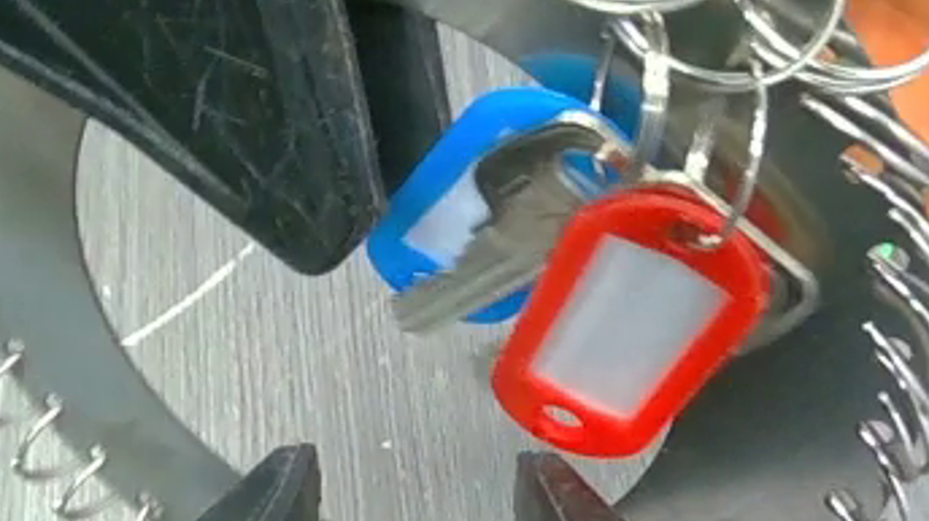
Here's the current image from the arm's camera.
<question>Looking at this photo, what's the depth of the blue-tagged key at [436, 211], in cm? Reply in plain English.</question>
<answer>The range from the camera to the blue-tagged key at [436, 211] is 12.0 cm.</answer>
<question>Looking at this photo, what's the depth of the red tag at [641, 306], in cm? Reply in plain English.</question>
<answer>The range from the camera to the red tag at [641, 306] is 10.8 cm.</answer>
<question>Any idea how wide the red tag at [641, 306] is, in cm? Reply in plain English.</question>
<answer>The red tag at [641, 306] is roughly 2.1 cm across.</answer>
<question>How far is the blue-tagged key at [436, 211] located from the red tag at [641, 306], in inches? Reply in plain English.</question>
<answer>Going straight from the blue-tagged key at [436, 211] to the red tag at [641, 306] covers 1.0 in.</answer>
